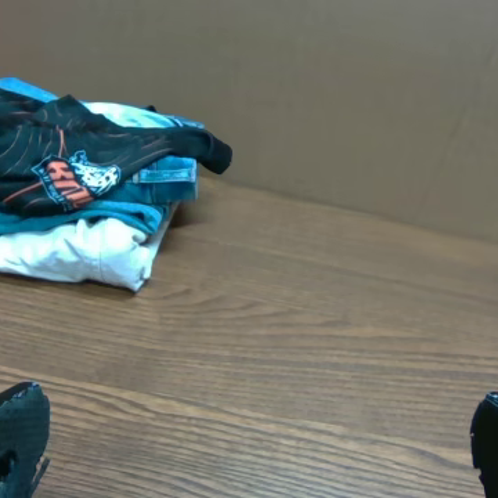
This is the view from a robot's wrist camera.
Camera distance of the cloth seen at [101, 251]? Use mm. A rough figure will do. Don't use digits.
Answer: Three hundred forty-eight millimetres.
Should the jaws be shifted right to match up with the cloth seen at [101, 251]?
Answer: No.
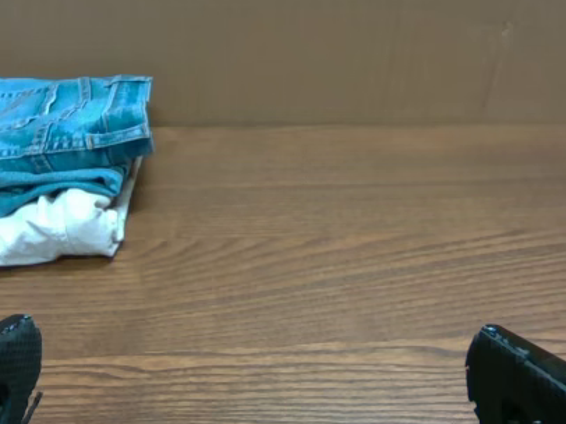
Camera distance of the cloth seen at [69, 223]? Use mm. A rough figure will do. Don't use digits.
Answer: Three hundred fifty millimetres.
Should the jaws be shifted right to match up with the cloth seen at [69, 223]?
Answer: No.
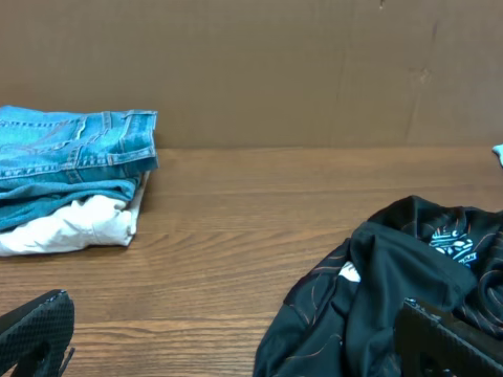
Camera distance of the cloth seen at [94, 221]? Use mm. A rough figure will do. Don't use digits.
Answer: Three hundred fifty millimetres.
Should the jaws be shifted right to match up with the cloth seen at [94, 221]?
Answer: No.
